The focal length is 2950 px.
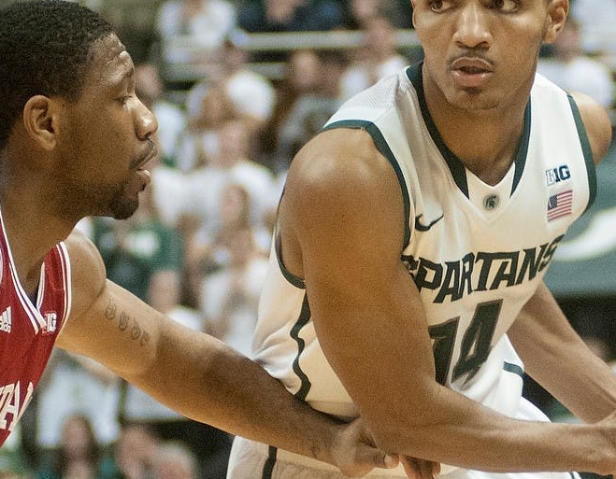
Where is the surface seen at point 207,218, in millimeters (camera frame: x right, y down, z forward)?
(-610, -130, 17870)

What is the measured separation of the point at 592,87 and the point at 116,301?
1089cm

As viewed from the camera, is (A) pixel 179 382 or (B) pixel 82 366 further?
(B) pixel 82 366

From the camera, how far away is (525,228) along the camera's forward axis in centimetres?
717

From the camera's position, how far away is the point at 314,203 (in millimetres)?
6457

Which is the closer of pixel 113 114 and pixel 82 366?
pixel 113 114

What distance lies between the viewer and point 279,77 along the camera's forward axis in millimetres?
20484

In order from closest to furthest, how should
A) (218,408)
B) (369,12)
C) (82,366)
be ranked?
1. (218,408)
2. (82,366)
3. (369,12)

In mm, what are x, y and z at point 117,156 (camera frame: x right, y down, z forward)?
(-419, -183, 6502)

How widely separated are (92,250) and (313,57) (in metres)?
11.9

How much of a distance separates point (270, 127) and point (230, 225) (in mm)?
2450

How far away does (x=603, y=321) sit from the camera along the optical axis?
54.7ft

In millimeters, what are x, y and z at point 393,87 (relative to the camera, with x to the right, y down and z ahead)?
(204, -366, 7086)

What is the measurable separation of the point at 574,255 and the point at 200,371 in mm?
9594

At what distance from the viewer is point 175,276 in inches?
648

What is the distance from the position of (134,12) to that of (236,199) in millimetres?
8035

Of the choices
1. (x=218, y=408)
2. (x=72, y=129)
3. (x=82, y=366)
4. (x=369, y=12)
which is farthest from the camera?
(x=369, y=12)

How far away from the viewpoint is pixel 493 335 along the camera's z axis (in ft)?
24.2

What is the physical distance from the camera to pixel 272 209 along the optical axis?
56.8ft

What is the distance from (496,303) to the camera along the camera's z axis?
728 centimetres

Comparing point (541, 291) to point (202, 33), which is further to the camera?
point (202, 33)

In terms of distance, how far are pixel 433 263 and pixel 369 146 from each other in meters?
0.35

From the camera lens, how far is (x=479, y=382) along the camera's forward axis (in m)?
7.51
